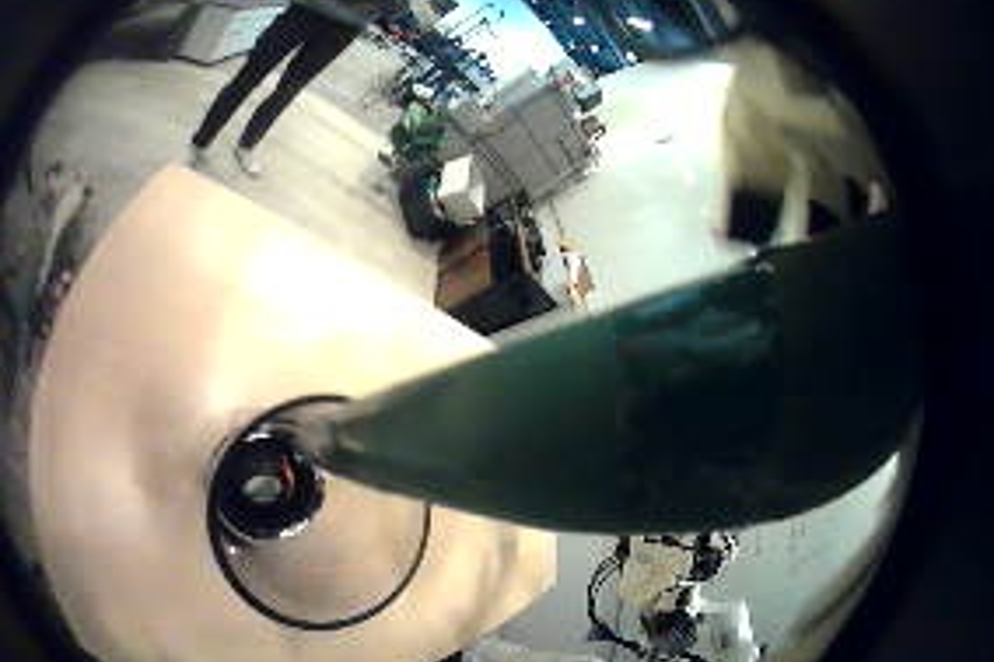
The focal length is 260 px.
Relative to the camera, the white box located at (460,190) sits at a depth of 149.9 centimetres.
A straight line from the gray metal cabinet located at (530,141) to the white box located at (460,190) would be 73.6 centimetres long.
